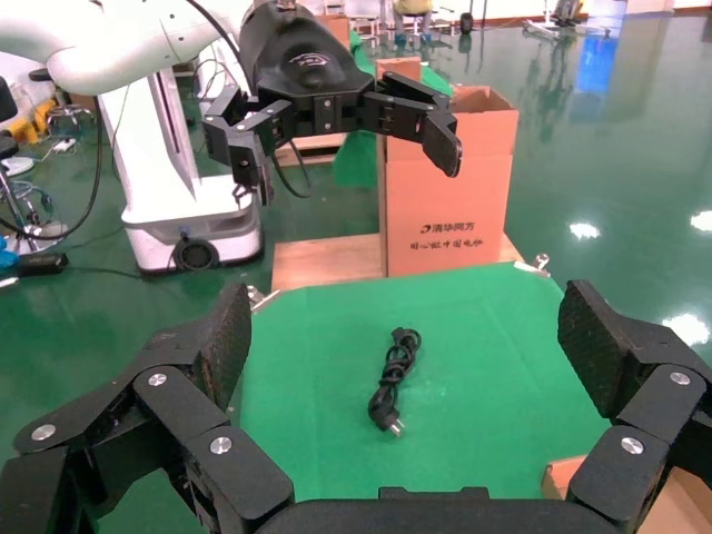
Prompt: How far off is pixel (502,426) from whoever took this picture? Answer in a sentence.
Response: Looking through the camera, pixel (502,426) is about 0.666 meters away.

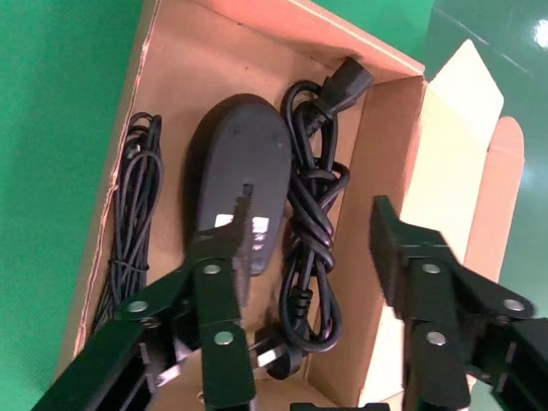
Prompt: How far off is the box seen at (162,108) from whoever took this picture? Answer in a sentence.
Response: Looking through the camera, the box seen at (162,108) is about 0.247 meters away.

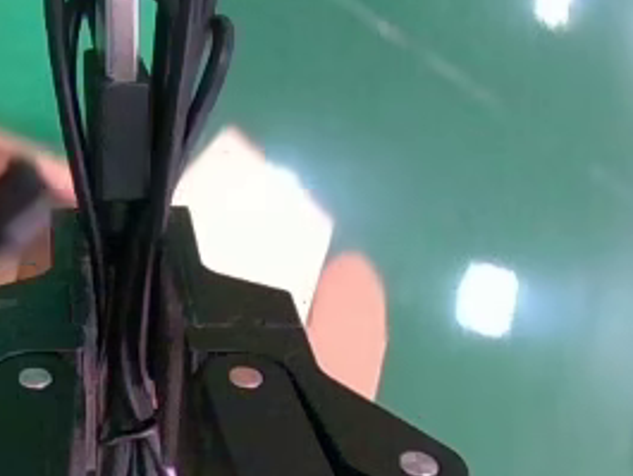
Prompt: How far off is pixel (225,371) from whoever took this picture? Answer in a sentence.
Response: Looking through the camera, pixel (225,371) is about 0.118 meters away.

